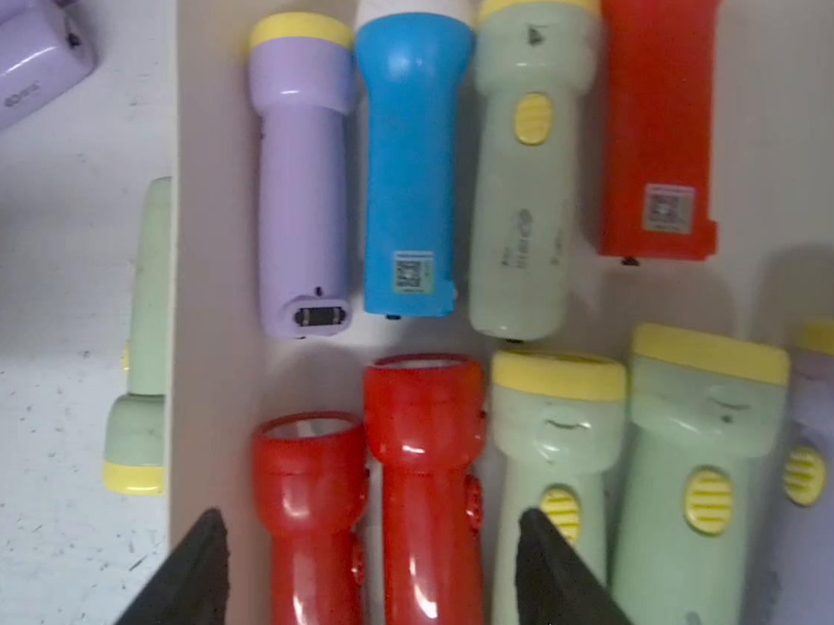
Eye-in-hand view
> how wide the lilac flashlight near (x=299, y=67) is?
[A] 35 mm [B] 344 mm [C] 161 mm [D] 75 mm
A
